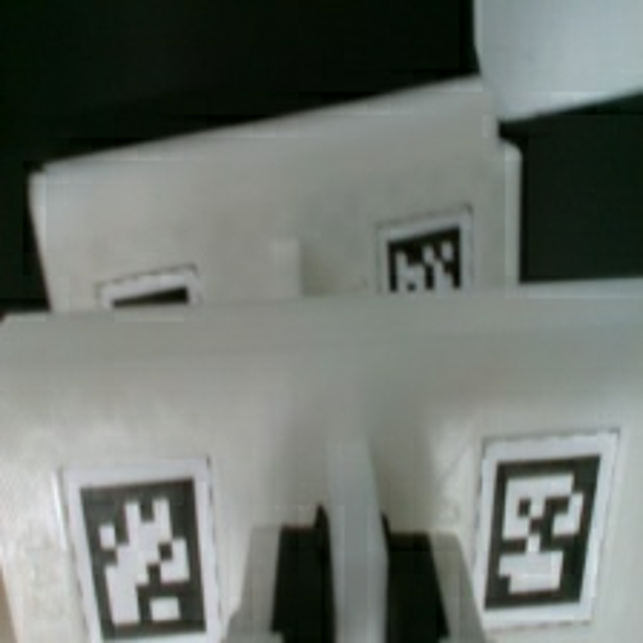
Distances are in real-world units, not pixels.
- distance the spot at pixel <343, 199> to the spot at pixel <185, 44>: 2 in.
- point-to-point distance the spot at pixel <121, 205>–the spot at pixel <170, 460>: 2 in.
- est. distance the spot at pixel <90, 248> to the spot at pixel <262, 231>: 2 in.
- camera-to-spot at pixel <343, 199> distance: 5 in.
- camera depth of the spot at pixel <185, 44>: 5 in.
- viewer distance to the spot at pixel <170, 460>: 3 in.
- camera range to the spot at pixel <90, 248>: 5 in.
